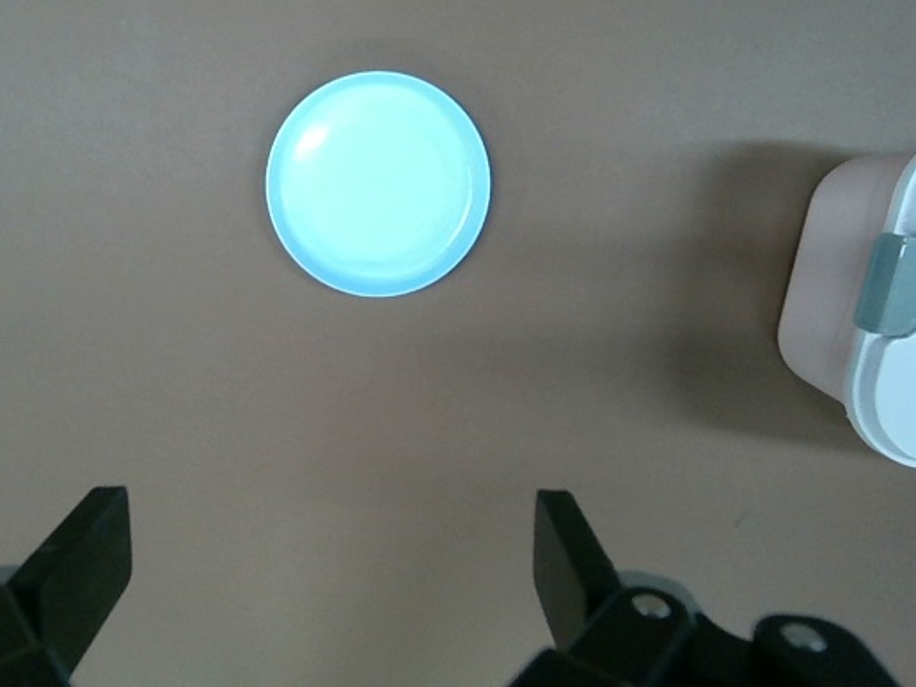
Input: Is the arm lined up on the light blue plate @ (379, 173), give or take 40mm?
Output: no
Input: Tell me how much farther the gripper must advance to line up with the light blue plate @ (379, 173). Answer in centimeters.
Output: 43.0cm along the approach axis.
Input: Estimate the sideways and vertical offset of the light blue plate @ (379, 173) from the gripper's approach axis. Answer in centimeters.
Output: Shift 1.3cm right and 10.6cm up.
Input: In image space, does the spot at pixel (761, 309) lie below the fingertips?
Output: No.
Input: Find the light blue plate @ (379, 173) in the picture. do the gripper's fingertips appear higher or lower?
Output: In the picture, the gripper's fingertips appear lower than the light blue plate @ (379, 173).
